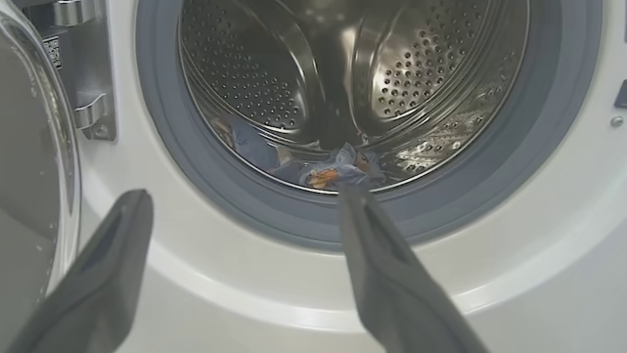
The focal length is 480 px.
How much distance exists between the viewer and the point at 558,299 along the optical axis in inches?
17.92

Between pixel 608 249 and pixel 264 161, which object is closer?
pixel 608 249

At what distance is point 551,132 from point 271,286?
0.268 metres

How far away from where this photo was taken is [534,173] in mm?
415

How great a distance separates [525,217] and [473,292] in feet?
0.277

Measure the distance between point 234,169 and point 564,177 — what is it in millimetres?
275

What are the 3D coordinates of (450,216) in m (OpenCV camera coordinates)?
(0.114, 0.034, 0.427)

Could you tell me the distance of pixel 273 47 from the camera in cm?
70.0

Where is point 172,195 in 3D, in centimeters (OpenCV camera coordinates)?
(-12.0, 1.6, 40.3)

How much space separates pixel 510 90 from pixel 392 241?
36.9 centimetres

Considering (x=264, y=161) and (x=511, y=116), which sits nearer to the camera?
(x=511, y=116)

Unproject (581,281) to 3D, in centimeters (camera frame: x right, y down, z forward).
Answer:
(22.9, 9.0, 44.5)

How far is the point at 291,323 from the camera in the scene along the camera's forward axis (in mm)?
457

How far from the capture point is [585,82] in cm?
37.2

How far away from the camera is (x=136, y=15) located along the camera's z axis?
331 millimetres

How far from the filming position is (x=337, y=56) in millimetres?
707

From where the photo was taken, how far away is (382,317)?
0.082 m

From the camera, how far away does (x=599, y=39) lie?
1.177 feet

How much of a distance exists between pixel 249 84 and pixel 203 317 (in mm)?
386

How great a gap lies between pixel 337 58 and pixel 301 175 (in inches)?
9.98
